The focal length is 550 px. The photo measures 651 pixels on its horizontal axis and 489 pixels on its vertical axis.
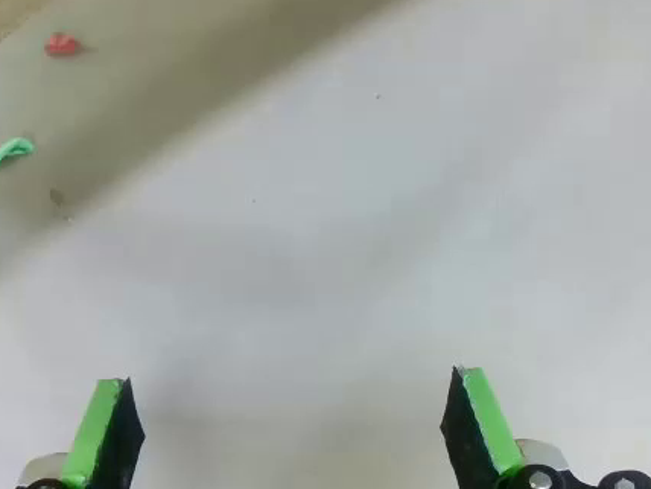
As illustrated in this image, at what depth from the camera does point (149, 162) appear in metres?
0.237

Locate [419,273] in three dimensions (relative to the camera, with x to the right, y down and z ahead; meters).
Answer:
(0.040, 0.012, 0.235)

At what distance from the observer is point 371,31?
244mm

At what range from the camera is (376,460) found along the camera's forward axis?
228 mm

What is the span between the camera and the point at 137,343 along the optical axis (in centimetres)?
23.0

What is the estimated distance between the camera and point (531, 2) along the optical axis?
248mm

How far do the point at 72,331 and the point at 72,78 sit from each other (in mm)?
121

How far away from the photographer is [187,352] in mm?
230

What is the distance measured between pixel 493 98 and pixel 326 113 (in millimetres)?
78

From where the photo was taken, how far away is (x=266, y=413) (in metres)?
0.228

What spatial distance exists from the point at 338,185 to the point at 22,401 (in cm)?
17.9

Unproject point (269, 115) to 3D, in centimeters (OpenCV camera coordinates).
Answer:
(-2.4, -5.7, 24.0)

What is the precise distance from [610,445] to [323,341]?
15.0cm

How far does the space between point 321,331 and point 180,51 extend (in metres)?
0.144

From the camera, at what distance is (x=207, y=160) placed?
0.238 metres

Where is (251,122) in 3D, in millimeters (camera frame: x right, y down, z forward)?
(-32, -54, 239)

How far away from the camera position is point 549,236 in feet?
0.780

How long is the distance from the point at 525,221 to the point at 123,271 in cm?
18.0
